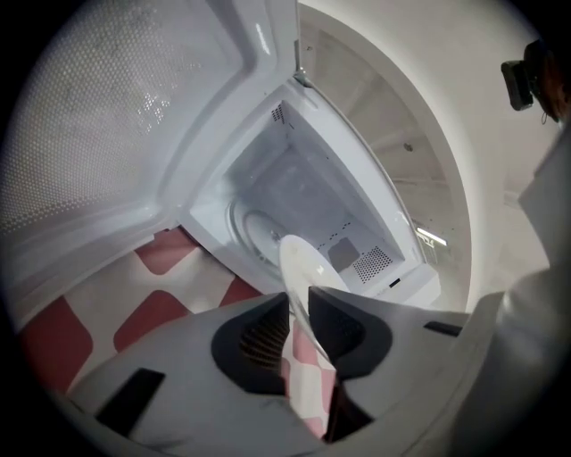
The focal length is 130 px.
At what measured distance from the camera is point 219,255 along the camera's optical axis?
17.2cm

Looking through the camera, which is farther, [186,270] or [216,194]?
[216,194]

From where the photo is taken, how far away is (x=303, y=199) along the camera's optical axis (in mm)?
403

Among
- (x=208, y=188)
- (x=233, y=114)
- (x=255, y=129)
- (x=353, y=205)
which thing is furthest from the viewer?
(x=353, y=205)

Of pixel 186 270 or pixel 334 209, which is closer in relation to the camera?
pixel 186 270

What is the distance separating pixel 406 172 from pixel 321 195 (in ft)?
13.12

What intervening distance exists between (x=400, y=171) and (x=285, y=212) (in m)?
4.21

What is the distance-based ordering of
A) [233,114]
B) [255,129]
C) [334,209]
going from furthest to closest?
[334,209], [255,129], [233,114]

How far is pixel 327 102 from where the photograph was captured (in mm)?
106

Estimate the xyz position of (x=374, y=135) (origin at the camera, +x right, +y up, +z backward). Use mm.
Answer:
(2173, 2368, -2819)

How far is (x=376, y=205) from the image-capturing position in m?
0.14

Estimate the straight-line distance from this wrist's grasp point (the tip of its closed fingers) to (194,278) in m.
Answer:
0.14

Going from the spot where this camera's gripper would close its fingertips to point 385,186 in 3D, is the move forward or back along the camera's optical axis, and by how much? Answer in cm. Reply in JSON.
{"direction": "forward", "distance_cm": 2.5}

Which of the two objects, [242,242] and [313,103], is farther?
[242,242]

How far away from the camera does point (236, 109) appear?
0.09 metres

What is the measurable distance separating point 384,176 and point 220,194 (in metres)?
0.25

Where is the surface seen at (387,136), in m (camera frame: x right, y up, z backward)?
(2.301, 2.137, -2.463)

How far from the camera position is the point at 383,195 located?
14.0 centimetres

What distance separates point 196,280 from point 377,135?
4203 millimetres

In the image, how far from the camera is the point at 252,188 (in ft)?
1.20

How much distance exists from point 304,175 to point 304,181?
0.060 ft

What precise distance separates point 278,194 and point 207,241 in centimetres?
27.1

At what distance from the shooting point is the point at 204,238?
0.16 m

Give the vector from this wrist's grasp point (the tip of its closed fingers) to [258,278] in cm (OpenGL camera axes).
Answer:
(-5.8, -2.8, -8.1)

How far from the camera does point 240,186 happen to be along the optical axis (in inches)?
11.83

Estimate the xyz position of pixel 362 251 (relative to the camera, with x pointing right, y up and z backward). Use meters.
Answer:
(0.153, -0.057, -0.267)

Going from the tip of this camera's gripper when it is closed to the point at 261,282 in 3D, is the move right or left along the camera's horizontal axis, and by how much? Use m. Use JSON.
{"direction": "left", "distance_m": 0.053}
